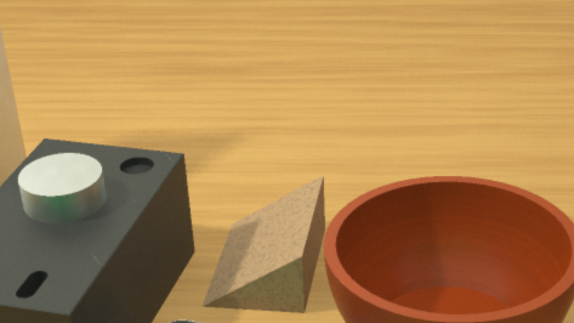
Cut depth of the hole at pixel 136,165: 0.004 meters
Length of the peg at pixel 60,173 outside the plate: 0.013 meters
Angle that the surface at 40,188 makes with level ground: 2°
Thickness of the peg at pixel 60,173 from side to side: 0.035 meters
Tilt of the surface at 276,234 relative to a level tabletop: 34°
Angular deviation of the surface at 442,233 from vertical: 20°
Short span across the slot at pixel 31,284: 0.008 meters
